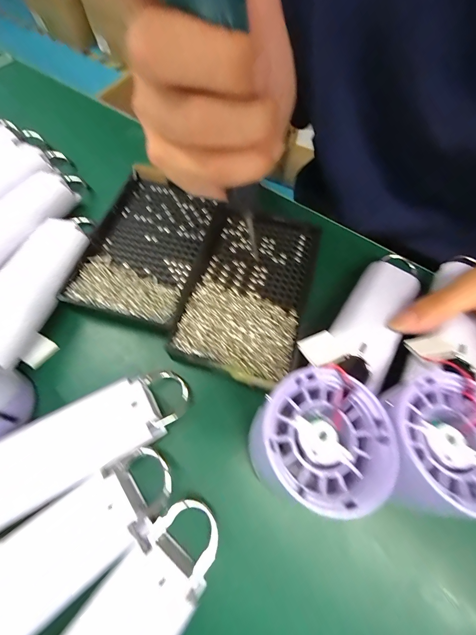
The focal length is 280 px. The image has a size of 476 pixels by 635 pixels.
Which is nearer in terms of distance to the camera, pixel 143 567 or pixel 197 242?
pixel 143 567

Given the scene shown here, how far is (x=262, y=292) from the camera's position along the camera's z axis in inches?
8.47

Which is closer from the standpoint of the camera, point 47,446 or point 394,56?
point 47,446

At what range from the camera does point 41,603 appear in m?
0.139

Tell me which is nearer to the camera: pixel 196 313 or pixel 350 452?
pixel 350 452

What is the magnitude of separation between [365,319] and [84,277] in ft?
0.684

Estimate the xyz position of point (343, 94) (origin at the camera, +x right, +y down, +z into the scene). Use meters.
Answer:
(0.092, -0.195, 0.230)

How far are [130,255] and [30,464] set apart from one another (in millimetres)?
151

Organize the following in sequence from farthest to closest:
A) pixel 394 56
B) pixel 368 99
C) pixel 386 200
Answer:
1. pixel 386 200
2. pixel 368 99
3. pixel 394 56

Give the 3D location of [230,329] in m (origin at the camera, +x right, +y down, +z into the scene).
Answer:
(-0.005, 0.008, 0.197)

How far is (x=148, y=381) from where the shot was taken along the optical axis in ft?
0.625

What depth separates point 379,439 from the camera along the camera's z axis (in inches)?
5.36

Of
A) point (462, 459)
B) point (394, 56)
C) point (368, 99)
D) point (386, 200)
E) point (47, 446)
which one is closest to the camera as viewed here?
point (462, 459)

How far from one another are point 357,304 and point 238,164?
0.127 metres

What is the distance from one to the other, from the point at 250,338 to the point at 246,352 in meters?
0.010

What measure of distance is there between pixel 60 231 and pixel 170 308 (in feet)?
0.361

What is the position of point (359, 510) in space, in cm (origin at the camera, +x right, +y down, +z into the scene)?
(5.0, 8.0, 11.6)

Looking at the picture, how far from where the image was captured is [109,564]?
0.481ft

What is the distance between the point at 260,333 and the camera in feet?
0.639

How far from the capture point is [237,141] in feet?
0.389

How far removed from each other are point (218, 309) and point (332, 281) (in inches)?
4.11

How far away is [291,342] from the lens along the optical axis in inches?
7.68

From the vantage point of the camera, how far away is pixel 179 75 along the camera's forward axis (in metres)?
0.097
